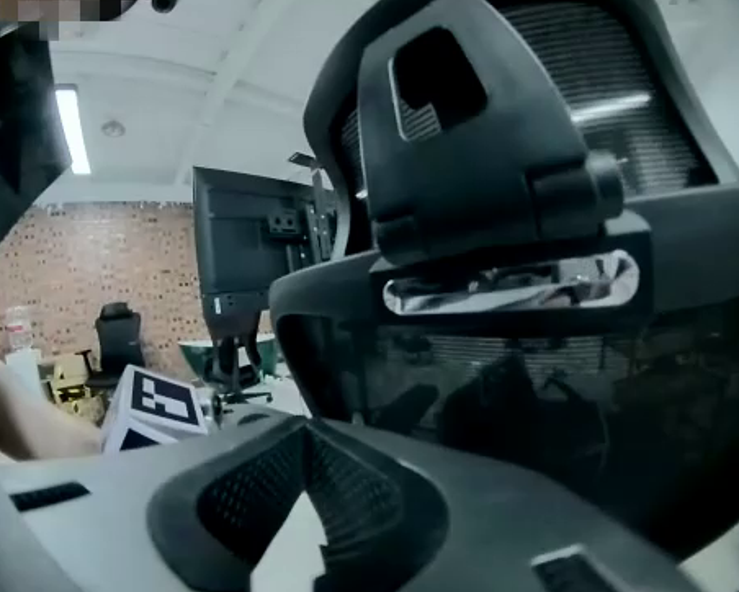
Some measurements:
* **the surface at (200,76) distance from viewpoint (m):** 1.253
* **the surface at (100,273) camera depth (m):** 1.703
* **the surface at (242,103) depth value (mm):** 1754
